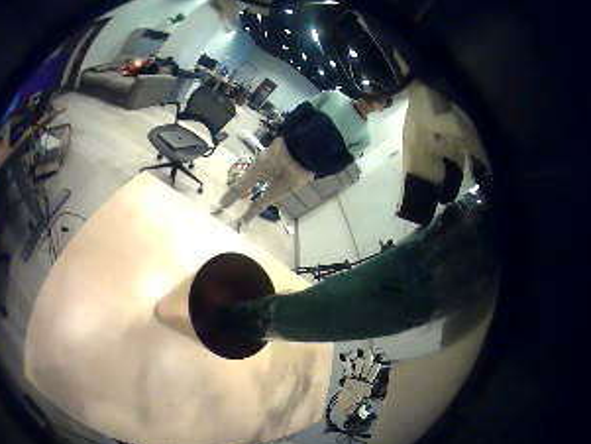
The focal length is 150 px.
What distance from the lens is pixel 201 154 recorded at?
93.2 cm

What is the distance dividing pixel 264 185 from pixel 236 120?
328.7cm

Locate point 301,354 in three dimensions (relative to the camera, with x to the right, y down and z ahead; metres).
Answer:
(0.075, 0.509, 0.466)

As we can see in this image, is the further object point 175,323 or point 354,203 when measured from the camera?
point 354,203

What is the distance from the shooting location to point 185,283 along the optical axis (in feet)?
0.301

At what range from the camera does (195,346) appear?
19.6cm

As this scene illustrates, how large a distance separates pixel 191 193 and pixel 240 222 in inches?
22.72

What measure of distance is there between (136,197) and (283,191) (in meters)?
0.994

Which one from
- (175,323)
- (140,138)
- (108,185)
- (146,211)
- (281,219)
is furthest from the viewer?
(281,219)

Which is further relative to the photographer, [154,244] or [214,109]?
[214,109]

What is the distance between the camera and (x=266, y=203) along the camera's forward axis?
4.202ft

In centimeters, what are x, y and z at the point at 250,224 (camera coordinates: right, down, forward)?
(-49.1, 2.7, 160.4)

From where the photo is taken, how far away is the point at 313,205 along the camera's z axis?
7.867ft

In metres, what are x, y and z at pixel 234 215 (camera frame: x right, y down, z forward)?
(-0.632, -0.086, 1.490)

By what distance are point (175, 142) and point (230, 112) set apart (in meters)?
0.462

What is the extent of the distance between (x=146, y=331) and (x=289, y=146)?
43.00 inches

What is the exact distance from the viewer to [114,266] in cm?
13.0

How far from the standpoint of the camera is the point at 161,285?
20.3 cm

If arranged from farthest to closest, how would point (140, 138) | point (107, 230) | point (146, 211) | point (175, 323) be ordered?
point (140, 138) → point (146, 211) → point (107, 230) → point (175, 323)

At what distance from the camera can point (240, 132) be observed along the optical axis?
3.233 m

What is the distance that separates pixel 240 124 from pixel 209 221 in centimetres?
451.0

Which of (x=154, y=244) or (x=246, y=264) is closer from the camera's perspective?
(x=246, y=264)

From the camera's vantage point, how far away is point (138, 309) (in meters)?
0.137
